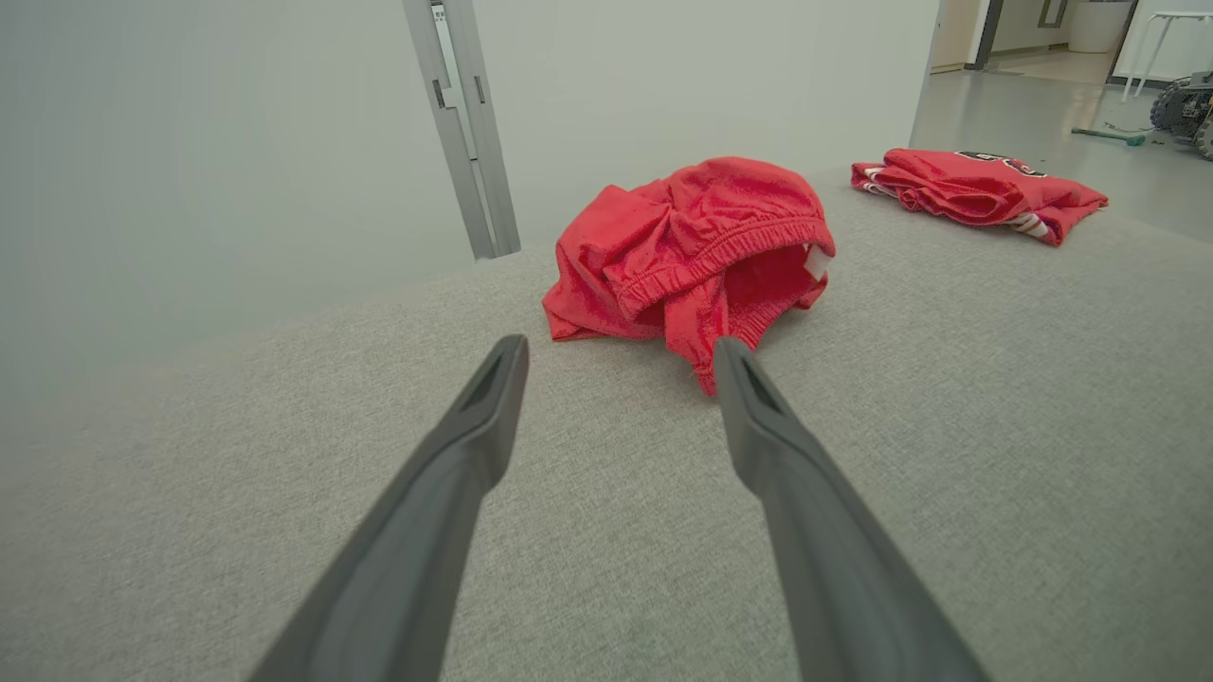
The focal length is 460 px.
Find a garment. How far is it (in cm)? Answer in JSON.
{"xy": [693, 252], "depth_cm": 24.9}
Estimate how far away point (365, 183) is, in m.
0.636
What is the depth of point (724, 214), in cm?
25.3
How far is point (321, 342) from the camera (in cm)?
33.6
